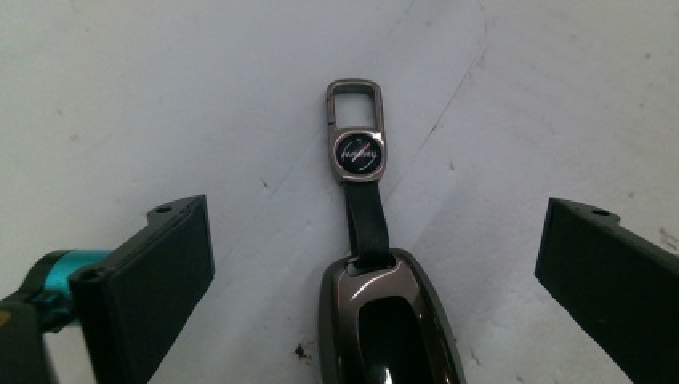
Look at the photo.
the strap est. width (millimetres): 12
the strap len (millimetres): 30
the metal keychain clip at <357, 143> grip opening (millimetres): 21
